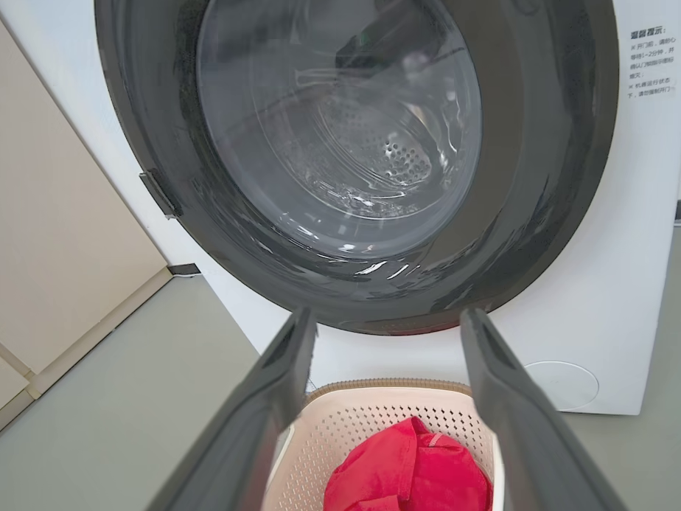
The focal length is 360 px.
Measured from the camera, the closer of the basket at <383, 420> and point <576, 335> is point <576, 335>.
distance from point <640, 262> to the basket at <383, 420> is roughly 40cm
Comparing point <225, 138> and point <334, 20>, the smaller distance from the camera belongs to point <334, 20>.
The camera is separated from point <41, 117> by 147cm.
Point <410, 387> is more remote from the camera than point <640, 262> by 14cm.
From the viewpoint of this photo, point <35, 388> is 136cm away.
As the crow flies, point <576, 335> to point <41, 117> is 184cm.
